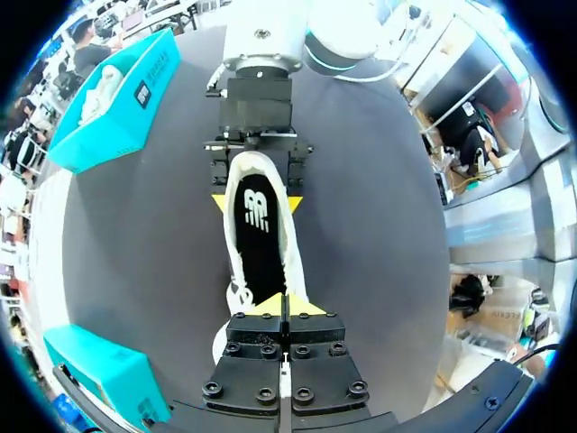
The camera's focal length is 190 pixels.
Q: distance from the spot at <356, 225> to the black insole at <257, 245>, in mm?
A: 167 mm
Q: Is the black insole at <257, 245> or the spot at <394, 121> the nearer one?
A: The black insole at <257, 245>
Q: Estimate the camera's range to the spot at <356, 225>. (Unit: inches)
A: 11.8 in
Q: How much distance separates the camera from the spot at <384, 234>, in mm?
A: 302 mm
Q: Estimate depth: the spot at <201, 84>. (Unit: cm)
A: 33.8 cm
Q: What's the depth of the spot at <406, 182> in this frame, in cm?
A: 32.7 cm
